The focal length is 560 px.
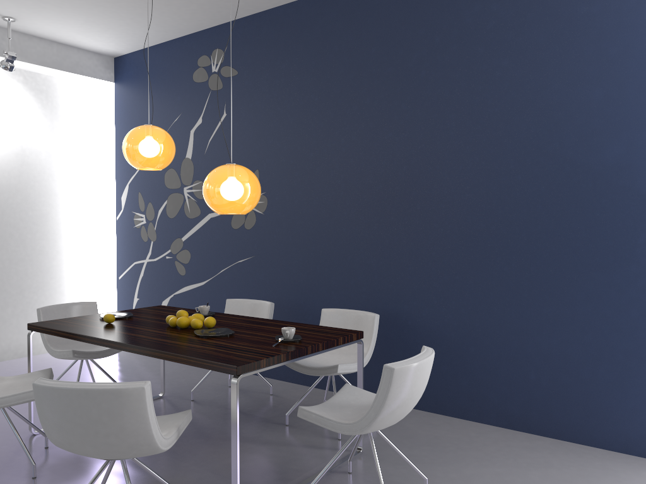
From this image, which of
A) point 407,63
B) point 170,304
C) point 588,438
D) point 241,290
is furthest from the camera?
point 170,304

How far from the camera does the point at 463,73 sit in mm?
4138

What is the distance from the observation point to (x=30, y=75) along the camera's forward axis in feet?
20.5

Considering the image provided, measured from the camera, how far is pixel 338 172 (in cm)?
483

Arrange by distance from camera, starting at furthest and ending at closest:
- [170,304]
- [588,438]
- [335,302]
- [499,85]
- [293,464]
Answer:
[170,304], [335,302], [499,85], [588,438], [293,464]

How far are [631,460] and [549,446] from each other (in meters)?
0.47

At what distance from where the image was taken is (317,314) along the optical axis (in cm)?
500

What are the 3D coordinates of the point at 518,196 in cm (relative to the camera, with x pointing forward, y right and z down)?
(392, 137, -32)

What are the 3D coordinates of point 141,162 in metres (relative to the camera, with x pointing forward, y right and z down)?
(3.81, -1.23, -0.54)

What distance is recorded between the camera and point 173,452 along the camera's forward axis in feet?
11.8

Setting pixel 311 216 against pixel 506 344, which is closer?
pixel 506 344

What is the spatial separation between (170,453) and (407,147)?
2.80 meters

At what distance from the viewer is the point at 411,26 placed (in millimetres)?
4384

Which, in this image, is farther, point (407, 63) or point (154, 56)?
point (154, 56)

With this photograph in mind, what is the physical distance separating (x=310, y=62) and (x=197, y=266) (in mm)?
2418

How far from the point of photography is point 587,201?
12.0 feet

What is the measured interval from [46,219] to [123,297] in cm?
125

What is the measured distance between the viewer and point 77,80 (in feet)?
21.9

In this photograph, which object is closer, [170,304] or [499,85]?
[499,85]

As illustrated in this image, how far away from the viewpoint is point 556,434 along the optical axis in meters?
3.80

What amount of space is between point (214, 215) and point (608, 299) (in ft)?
12.2

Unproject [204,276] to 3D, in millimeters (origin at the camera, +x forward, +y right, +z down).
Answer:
(5880, -1250, 368)

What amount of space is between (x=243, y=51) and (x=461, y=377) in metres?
3.64
